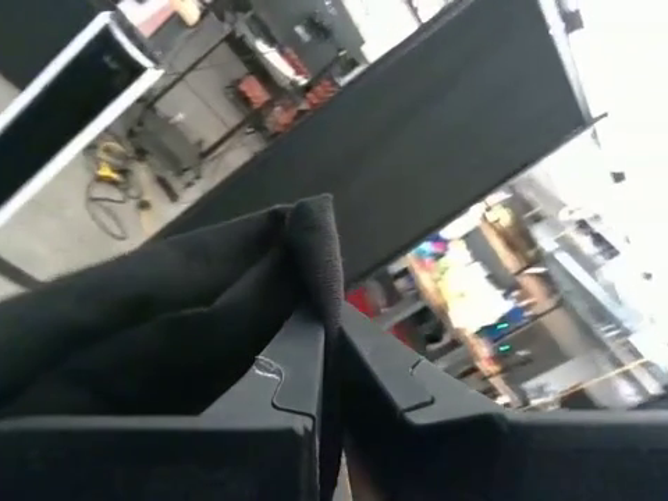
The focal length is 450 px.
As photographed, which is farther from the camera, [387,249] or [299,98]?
[299,98]

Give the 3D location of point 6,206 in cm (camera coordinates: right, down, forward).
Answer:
(-83.3, -11.2, 106.8)

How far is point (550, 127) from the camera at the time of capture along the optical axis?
1.377 meters

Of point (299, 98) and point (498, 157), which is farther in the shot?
point (299, 98)

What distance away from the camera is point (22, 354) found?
0.109 m

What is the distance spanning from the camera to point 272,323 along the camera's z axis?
11.4cm

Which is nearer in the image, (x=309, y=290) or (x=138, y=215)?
(x=309, y=290)

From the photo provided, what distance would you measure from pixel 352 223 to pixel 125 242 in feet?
4.081

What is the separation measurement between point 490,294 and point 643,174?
2.467m

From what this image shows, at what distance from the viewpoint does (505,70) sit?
1283mm

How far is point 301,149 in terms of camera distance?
1.333m

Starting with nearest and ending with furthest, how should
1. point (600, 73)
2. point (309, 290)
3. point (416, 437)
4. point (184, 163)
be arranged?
point (416, 437) → point (309, 290) → point (184, 163) → point (600, 73)

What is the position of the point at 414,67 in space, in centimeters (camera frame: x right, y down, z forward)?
(21.4, -49.7, 124.8)

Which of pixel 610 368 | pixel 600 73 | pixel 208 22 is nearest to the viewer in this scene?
pixel 208 22

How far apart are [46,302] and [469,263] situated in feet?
9.635

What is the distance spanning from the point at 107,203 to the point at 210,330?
7.616 feet

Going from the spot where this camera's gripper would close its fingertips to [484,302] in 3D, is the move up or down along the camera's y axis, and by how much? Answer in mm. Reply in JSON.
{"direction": "down", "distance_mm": 300}

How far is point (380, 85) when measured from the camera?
126.6 centimetres

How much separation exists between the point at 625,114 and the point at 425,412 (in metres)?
4.747

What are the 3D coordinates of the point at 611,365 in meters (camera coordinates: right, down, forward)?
(2.509, 1.044, 4.356)

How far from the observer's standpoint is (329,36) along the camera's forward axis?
272.5 cm

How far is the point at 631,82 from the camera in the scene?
147.86 inches

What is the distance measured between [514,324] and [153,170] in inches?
137.95

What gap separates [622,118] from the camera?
159.04 inches

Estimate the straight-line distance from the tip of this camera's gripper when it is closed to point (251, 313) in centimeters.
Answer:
2.1

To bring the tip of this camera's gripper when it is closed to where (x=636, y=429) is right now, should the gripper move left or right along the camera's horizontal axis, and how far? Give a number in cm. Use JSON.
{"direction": "right", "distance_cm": 2.4}

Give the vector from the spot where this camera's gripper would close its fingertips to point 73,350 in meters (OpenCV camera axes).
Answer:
(-0.068, 0.008, 0.003)
